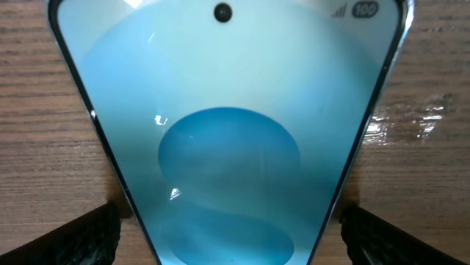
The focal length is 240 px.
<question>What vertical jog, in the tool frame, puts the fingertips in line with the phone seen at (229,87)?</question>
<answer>2.2 inches up.</answer>
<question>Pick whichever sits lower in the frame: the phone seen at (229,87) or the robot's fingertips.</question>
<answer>The robot's fingertips.</answer>
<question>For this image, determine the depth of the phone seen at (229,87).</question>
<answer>2.3 inches.</answer>
